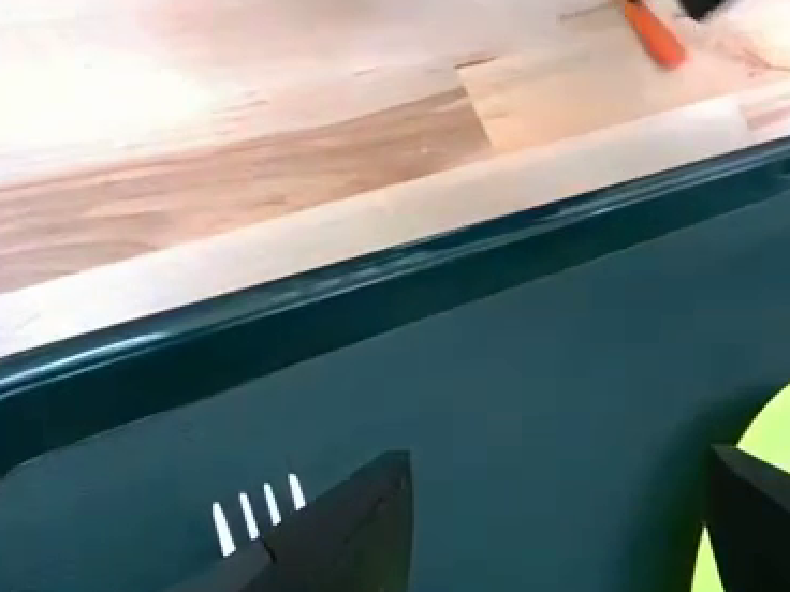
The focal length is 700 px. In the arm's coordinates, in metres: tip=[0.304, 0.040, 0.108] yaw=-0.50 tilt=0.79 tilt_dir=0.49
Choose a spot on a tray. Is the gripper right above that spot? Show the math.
Tray: pixel (617, 374)
Where the gripper would land: (342, 519)
Offset right in the picture ≈ 0.100 m
Offset up in the picture ≈ 0.056 m
Picture right, in the arm's axes = (cos(yaw), sin(yaw)) = (cos(-0.50), sin(-0.50)) = (0.878, -0.479)
Picture up, in the arm's axes = (-sin(yaw), cos(yaw)) = (0.479, 0.878)
Move = offset right · picture right + offset up · picture up = 0.100 · (0.878, -0.479) + 0.056 · (0.479, 0.878) = (0.115, 0.001) m
New position = tip + move = (0.304, 0.040) + (0.115, 0.001) = (0.419, 0.041) m
Distance to move = √(0.115² + 0.001²) = 0.115 m
Lined up (within 0.02 m)? 0.115 ≥ 0.02, so no
